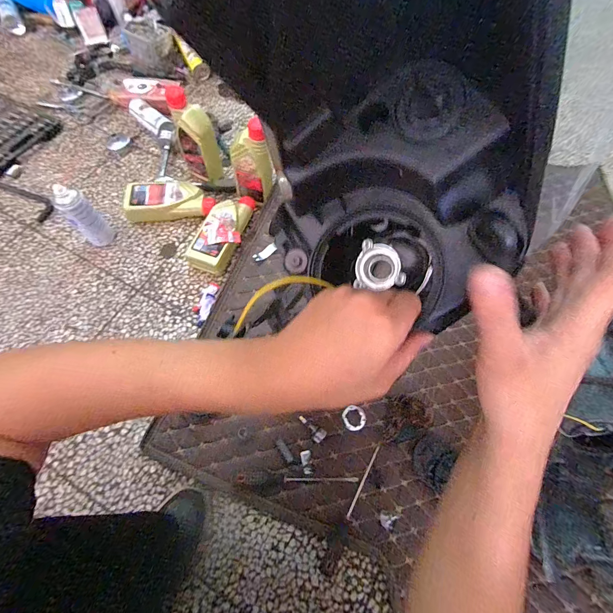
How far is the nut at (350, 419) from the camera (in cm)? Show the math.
Opposite edges: (354, 405), (354, 432)
True size ≈ 5.9 cm
Size in the image = 432 - 405 = 27 px
Focal length ≈ 310 px
Distance = focal length × true size / size in the image = 310 × 5.9 / 27 = 67.7 cm
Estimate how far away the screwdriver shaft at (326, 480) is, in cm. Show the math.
Opposite edges: (284, 480), (359, 480)
True size ≈ 15.5 cm
Size in the image = 359 - 284 = 75 px
Distance = focal length × true size / size in the image = 310 × 15.5 / 75 = 64.1 cm
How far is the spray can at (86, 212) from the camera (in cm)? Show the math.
Opposite edges: (53, 185), (111, 244)
True size ≈ 20.9 cm
Size in the image = √((111 - 53)² + (244 - 185)²) = 83 px
Distance = focal length × true size / size in the image = 310 × 20.9 / 83 = 78.1 cm
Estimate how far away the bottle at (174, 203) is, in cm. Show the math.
Opposite edges: (122, 209), (214, 199)
True size ≈ 26.2 cm
Size in the image = √((214 - 122)² + (209 - 199)²) = 93 px
Distance = focal length × true size / size in the image = 310 × 26.2 / 93 = 87.3 cm
